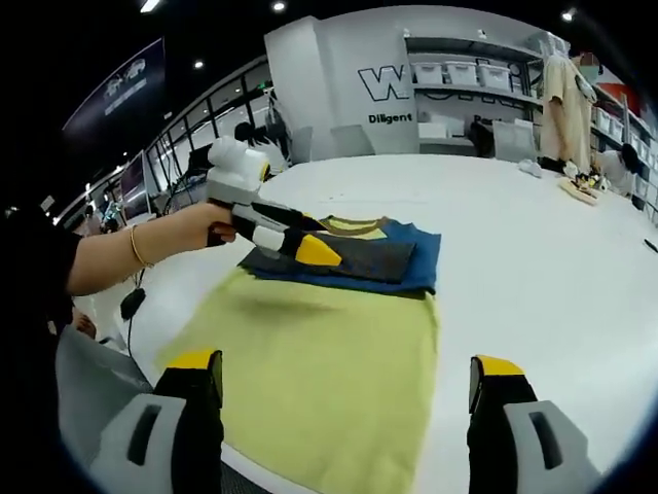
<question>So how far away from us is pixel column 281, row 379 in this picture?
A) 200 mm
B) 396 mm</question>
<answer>A</answer>
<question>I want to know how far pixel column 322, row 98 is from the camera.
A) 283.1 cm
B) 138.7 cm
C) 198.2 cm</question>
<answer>C</answer>
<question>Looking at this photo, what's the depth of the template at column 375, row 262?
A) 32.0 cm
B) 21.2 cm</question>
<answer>A</answer>
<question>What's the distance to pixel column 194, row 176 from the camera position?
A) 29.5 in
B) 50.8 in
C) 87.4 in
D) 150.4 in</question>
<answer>C</answer>
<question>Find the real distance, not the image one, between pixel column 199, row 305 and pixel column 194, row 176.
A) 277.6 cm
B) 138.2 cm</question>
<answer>A</answer>
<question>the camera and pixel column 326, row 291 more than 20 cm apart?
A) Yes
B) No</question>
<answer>A</answer>
